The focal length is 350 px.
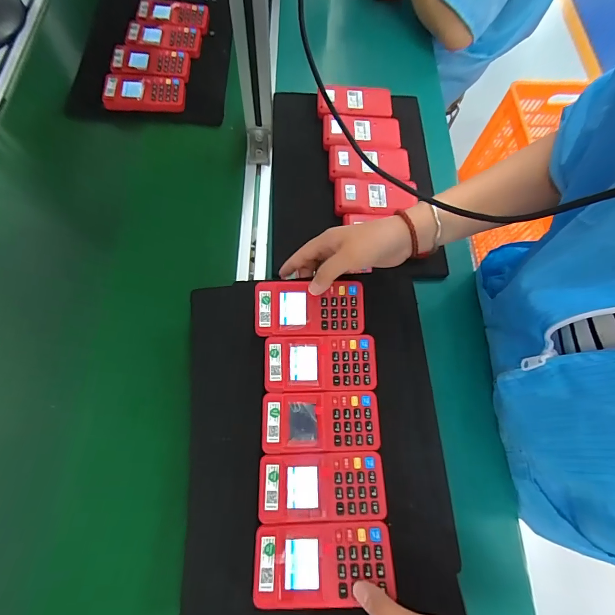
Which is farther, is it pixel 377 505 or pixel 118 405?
pixel 118 405

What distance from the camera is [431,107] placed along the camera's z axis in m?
0.851

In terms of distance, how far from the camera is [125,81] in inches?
22.48

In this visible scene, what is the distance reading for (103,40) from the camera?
0.689 meters

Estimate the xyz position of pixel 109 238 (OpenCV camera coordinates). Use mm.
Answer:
(-398, -138, 706)

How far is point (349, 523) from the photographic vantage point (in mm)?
329

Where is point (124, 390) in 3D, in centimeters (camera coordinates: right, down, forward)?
(-29.4, 13.3, 56.5)

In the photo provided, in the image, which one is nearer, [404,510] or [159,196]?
[404,510]

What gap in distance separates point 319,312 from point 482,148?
116.9 centimetres

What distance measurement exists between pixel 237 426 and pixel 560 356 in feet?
1.011

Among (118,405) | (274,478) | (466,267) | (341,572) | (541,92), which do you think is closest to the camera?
(341,572)

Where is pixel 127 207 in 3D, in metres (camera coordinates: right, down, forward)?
(-0.351, -0.194, 0.684)

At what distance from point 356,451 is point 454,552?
0.161m

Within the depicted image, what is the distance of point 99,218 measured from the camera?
682 millimetres

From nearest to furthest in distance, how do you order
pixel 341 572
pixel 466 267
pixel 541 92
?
pixel 341 572, pixel 466 267, pixel 541 92

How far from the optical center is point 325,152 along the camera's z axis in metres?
0.562

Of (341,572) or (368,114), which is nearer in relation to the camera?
(341,572)

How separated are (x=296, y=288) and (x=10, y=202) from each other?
58.5 cm

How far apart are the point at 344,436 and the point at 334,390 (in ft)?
0.158

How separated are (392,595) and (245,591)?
132 mm

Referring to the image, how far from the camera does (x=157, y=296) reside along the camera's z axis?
2.523ft

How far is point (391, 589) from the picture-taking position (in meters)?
0.296

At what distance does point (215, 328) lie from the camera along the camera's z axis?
41.9 cm
